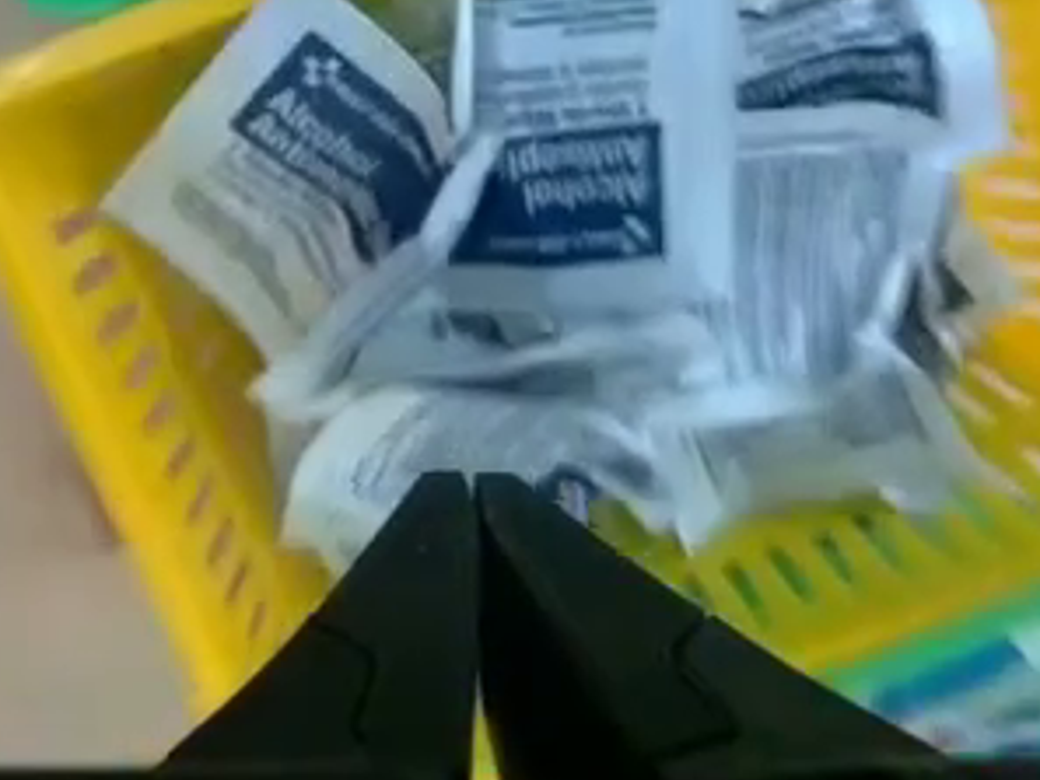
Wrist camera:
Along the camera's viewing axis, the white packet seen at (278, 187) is 0.147 m out.
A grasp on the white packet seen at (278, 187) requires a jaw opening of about 0.040 m.
